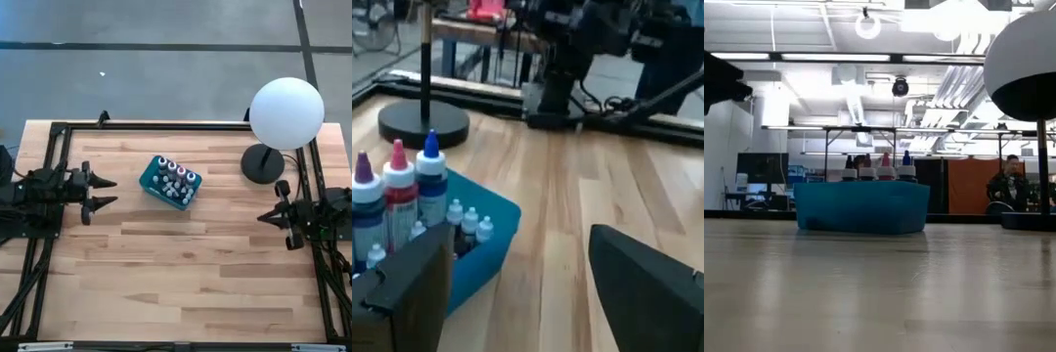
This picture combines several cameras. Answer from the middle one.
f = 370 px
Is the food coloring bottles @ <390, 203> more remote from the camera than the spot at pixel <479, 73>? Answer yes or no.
no
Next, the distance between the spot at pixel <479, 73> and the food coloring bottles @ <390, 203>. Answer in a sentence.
Going straight from the spot at pixel <479, 73> to the food coloring bottles @ <390, 203> covers 255.9 centimeters.
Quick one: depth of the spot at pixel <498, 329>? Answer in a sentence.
Along the camera's viewing axis, the spot at pixel <498, 329> is 30.1 centimeters out.
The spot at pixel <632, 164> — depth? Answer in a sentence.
The spot at pixel <632, 164> sits 62.9 centimeters from the camera.
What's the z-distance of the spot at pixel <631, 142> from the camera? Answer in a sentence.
The spot at pixel <631, 142> has a depth from the camera of 72.1 centimeters.
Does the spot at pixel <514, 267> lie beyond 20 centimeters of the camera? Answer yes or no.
yes
